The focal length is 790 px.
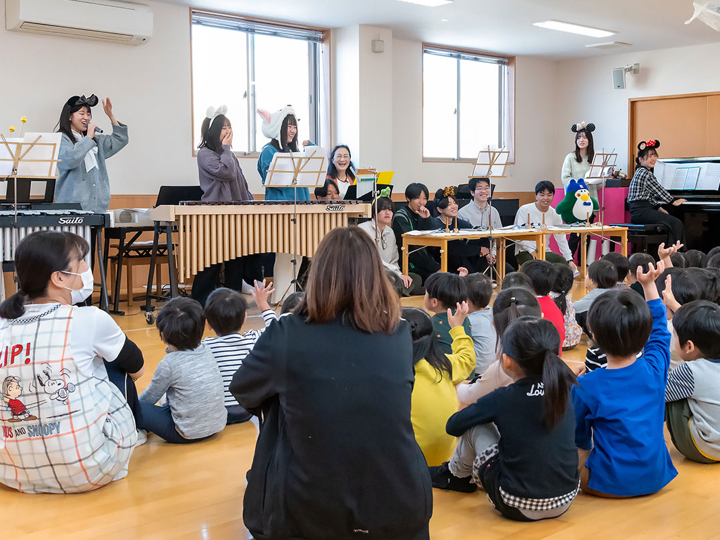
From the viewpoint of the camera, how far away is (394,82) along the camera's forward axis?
10.1m

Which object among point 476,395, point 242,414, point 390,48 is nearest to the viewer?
point 476,395

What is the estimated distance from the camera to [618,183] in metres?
10.7

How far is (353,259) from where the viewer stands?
193 cm

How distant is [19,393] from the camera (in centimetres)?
247

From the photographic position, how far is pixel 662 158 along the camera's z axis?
1111cm

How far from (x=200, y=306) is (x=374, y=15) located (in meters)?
6.49

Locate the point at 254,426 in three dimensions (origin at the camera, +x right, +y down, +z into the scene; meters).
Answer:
(-0.47, 0.69, 3.49)

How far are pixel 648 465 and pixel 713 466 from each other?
0.53 meters

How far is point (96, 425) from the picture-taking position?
257 centimetres

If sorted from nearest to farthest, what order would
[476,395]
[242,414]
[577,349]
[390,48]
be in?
[476,395]
[242,414]
[577,349]
[390,48]

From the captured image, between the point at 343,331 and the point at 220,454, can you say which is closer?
the point at 343,331

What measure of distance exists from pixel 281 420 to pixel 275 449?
8 cm

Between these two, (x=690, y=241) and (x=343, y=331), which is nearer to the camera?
(x=343, y=331)

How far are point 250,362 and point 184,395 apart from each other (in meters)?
1.30

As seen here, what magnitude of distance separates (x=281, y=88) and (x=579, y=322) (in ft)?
19.5

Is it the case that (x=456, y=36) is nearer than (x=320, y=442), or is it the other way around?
(x=320, y=442)

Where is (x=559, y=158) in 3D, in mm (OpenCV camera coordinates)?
(3075, -1729, 12407)

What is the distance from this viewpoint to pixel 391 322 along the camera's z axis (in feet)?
6.44

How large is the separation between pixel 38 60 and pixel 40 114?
50 cm

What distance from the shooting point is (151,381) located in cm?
317

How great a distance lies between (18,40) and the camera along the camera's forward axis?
7146mm

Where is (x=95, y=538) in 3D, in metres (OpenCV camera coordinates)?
(-0.77, 0.79, 2.28)
